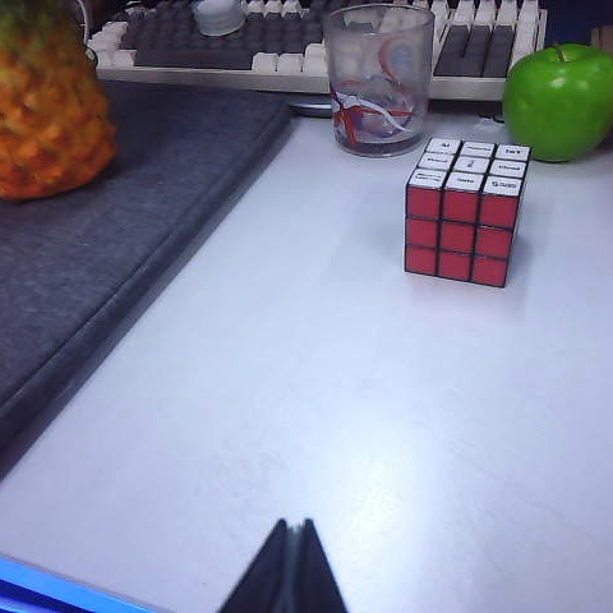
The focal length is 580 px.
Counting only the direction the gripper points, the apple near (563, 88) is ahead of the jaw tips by 13.5 in.
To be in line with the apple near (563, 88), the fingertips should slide 5.6 in to the right.
